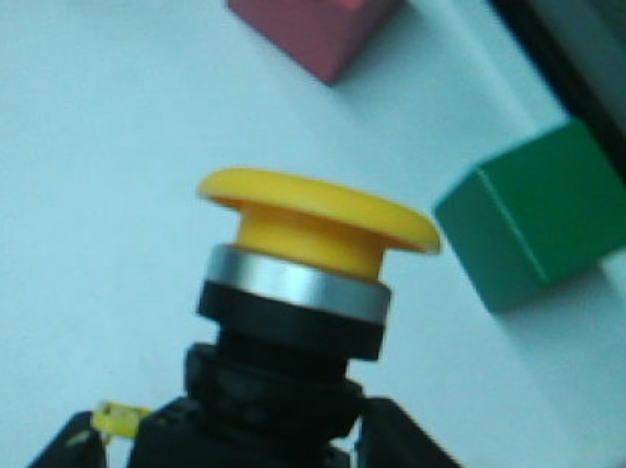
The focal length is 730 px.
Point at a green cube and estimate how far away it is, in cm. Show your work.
Position in the image: (544, 207)
Edges: (460, 257), (613, 171)
Size in the image = √((613 - 460)² + (257 - 171)²) = 176 px
Physical size ≈ 6.2 cm
Depth = focal length × physical size / size in the image = 730 × 6.2 / 176 = 25.7 cm
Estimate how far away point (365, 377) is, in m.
0.28
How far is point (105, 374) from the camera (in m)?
0.28
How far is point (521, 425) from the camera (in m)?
0.28
